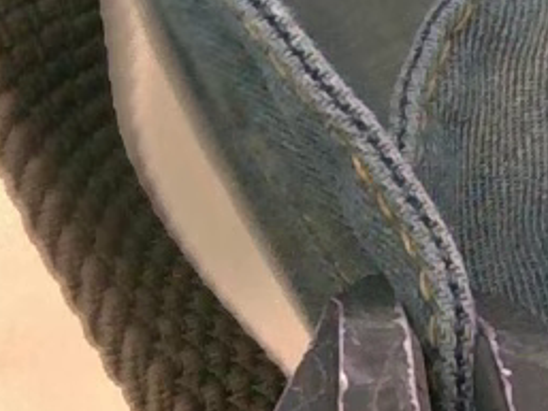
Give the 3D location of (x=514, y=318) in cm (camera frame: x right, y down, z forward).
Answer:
(2.2, 1.1, 7.6)

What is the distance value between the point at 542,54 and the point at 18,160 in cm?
6.7

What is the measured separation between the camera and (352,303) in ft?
0.257

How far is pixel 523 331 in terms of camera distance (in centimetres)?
7.4

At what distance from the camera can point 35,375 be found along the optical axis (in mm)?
113

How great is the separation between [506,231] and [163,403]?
46 mm

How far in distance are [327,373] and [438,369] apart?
0.035 ft

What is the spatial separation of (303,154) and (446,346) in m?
0.028

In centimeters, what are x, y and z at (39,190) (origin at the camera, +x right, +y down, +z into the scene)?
(-2.8, -0.2, 10.5)

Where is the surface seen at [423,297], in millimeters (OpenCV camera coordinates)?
(14, 8, 76)

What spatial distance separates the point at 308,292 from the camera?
10.7cm

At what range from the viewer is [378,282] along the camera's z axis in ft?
0.272

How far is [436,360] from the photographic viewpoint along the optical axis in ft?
0.240

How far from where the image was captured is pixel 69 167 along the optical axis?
3.97 inches

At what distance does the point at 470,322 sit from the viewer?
0.074m

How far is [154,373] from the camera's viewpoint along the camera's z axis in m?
0.094

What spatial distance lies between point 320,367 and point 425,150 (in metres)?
0.039
